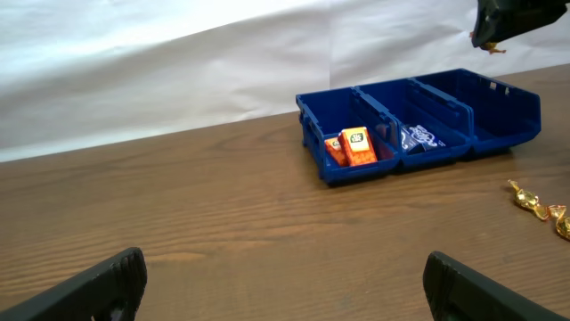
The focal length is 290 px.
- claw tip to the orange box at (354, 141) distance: 32.2 cm
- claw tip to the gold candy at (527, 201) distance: 35.5 cm
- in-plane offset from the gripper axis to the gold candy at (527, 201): right by 26.3 cm, then down by 10.7 cm
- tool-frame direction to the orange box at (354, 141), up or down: down
